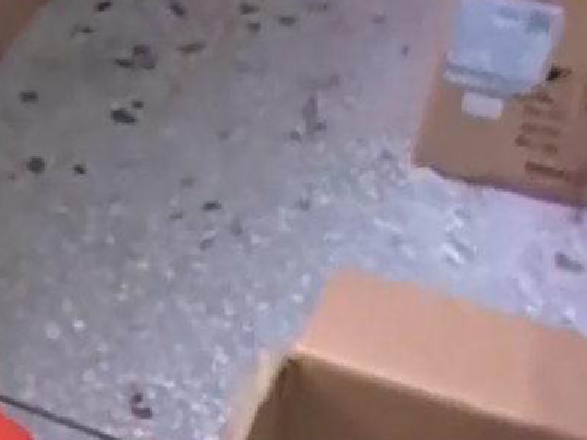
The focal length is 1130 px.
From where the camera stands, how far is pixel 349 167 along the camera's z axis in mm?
1379

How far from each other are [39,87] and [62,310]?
1.172 feet

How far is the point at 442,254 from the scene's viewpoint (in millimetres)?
1301

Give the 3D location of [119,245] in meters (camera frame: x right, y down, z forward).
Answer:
(-0.197, 0.029, 1.265)

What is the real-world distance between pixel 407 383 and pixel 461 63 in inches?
19.47

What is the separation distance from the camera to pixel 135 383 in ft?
3.833

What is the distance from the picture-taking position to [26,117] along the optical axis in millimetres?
1427

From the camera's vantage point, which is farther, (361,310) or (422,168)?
(422,168)

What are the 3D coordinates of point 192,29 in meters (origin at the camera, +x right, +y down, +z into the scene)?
(-0.142, -0.271, 1.590)

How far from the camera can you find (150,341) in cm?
120.6

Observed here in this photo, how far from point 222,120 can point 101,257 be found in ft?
0.903

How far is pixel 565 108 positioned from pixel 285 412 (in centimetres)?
54.1

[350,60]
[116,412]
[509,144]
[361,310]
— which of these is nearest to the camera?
[361,310]

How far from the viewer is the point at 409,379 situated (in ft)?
2.720

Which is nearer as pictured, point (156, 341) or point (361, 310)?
point (361, 310)

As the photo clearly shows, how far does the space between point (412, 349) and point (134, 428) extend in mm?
375

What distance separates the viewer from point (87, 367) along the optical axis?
1.173 metres

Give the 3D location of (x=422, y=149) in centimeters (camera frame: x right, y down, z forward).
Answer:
(15.0, -8.3, 135.8)

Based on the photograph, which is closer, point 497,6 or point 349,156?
point 497,6

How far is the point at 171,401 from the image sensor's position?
1.150 meters

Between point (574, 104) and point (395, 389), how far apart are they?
501 mm

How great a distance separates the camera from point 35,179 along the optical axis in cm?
136.7

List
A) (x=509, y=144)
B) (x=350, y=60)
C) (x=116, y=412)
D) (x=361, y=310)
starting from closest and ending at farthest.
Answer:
(x=361, y=310) < (x=116, y=412) < (x=509, y=144) < (x=350, y=60)
